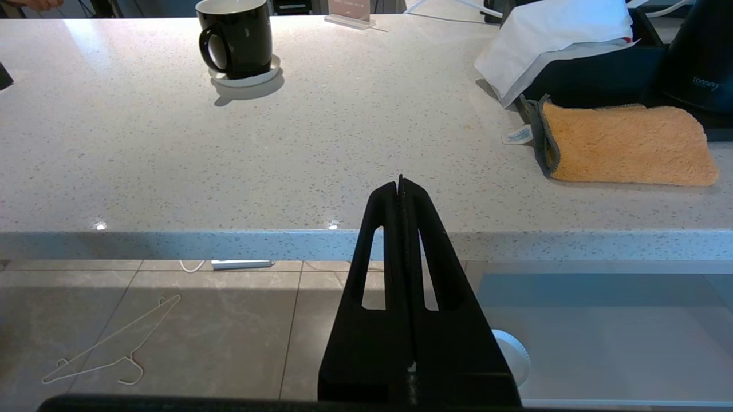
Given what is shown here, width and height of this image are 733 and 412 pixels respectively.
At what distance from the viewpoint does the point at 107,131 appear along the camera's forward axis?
0.396 metres

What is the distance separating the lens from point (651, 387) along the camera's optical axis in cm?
56.4

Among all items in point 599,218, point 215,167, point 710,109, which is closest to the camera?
point 599,218

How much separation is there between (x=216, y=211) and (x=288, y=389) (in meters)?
0.857

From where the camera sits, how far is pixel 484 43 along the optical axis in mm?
542

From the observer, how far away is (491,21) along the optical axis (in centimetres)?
62.0

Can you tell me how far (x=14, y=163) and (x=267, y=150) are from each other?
9.65 inches

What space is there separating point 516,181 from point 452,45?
1.016 feet

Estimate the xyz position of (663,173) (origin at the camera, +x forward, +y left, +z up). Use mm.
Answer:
(306, -251, 29)

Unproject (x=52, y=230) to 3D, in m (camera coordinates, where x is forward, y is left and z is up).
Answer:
(0.295, 0.256, -0.018)

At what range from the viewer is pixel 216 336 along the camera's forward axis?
1110 millimetres

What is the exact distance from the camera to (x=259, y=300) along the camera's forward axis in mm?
1185

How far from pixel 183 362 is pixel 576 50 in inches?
46.80

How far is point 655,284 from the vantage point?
2.217ft

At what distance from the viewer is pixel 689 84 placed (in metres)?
0.414

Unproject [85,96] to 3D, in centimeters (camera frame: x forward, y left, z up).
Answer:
(45.1, 35.0, 13.8)

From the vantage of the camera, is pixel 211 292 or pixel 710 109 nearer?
pixel 710 109

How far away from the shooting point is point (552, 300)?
65.9cm

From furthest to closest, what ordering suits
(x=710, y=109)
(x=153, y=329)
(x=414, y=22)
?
1. (x=153, y=329)
2. (x=414, y=22)
3. (x=710, y=109)

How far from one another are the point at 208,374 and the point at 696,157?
115.6 cm

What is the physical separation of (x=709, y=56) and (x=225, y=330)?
1215mm

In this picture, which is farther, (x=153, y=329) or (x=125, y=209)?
(x=153, y=329)

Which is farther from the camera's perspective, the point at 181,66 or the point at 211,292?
the point at 211,292
